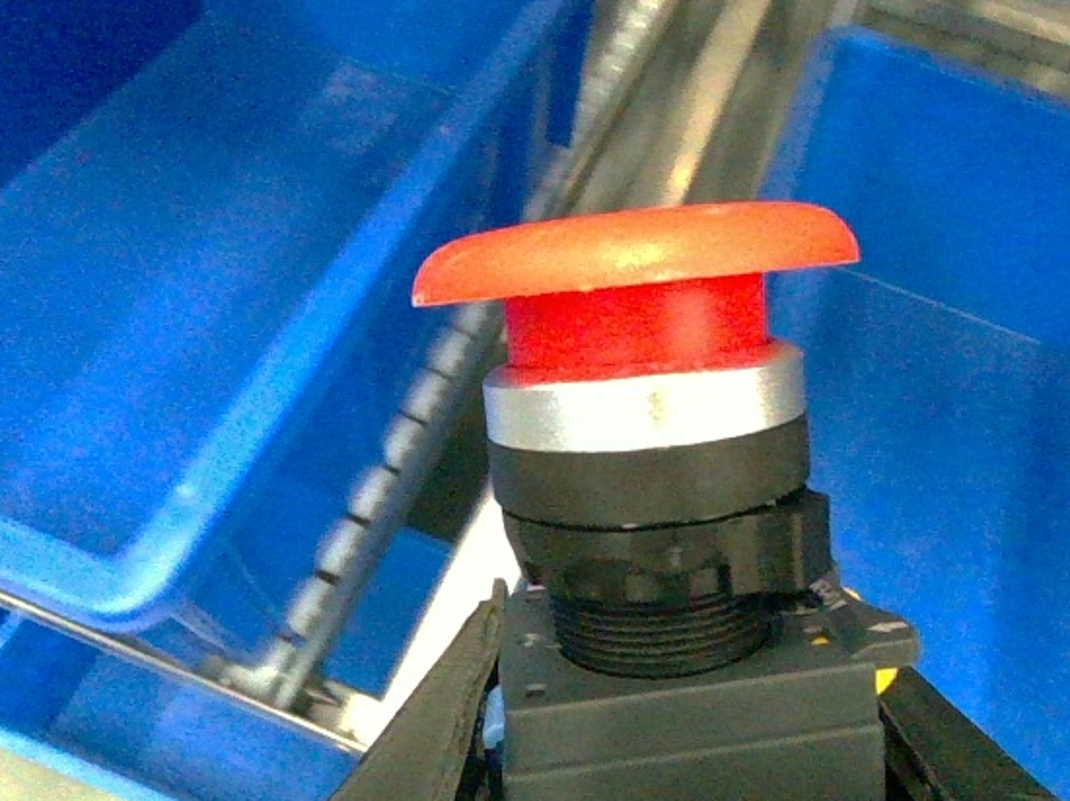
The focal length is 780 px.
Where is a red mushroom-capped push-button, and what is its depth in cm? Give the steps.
Position in the image: (627, 292)
Edge pixels: (630, 210), (645, 373)
Size in pixels = sqrt((645 - 630)^2 + (373 - 210)^2) = 164 px
Real size: about 1.4 cm
Depth = focal length * real size / size in pixels = 780 * 1.4 / 164 = 6.7 cm
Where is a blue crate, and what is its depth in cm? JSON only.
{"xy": [1012, 358], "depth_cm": 55.9}
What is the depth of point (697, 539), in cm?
6.7
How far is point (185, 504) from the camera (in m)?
0.255
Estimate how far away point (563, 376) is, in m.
0.068
